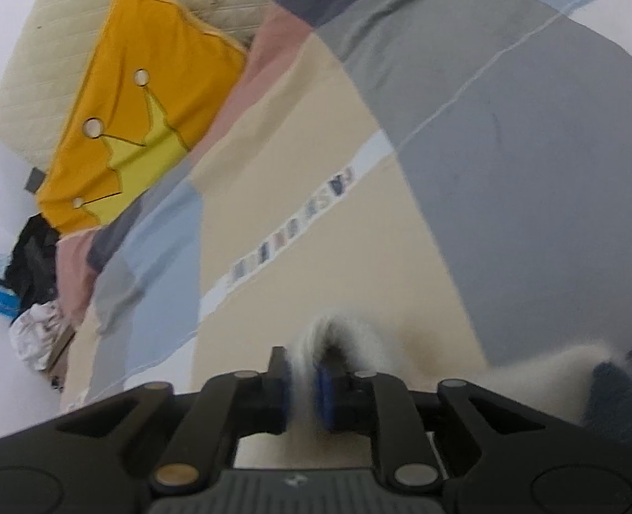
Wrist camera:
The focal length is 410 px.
Operator: If I'm looking through this camera, how far away is pixel 242,139?
Robot: 47.7 cm
Operator: how much behind pixel 607,12 is pixel 247,210
Robot: 23.1 cm
Operator: Which is nearest the camera out of pixel 49,15 and pixel 31,320?
Robot: Pixel 49,15
Operator: Could you tell me how far apart pixel 49,15 and pixel 23,117 really are?
Robot: 30.3 cm
Operator: Say which is nearer to the lens: pixel 23,117 or pixel 152,58.
Robot: Pixel 152,58
Operator: I want to know how far pixel 31,320 is from pixel 607,12.
Robot: 134.2 cm
Operator: How far apart are pixel 242,139 and pixel 247,210 in real space, point to point?
Robot: 12.0 cm
